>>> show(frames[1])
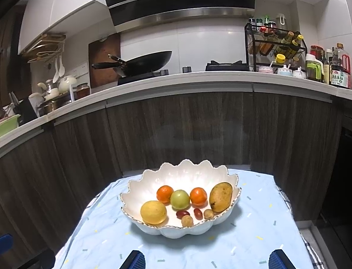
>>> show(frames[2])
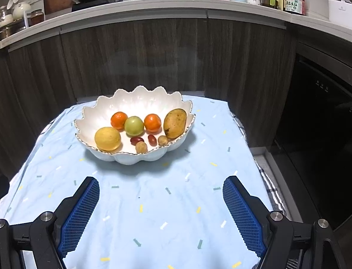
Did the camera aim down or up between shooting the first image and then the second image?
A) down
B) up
A
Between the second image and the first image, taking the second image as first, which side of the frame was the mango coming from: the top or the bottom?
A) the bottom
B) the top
B
